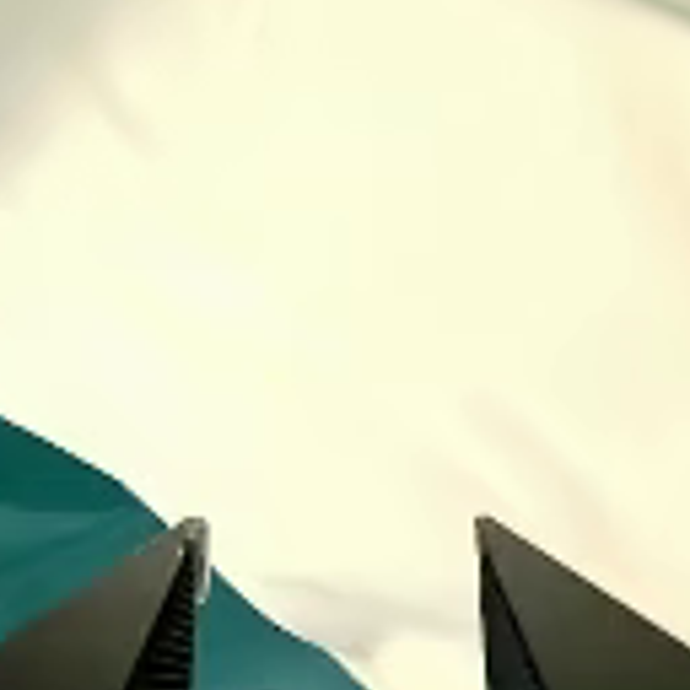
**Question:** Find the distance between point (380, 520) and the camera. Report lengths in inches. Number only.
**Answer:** 11.1

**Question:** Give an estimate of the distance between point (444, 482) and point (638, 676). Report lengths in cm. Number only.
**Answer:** 13.0

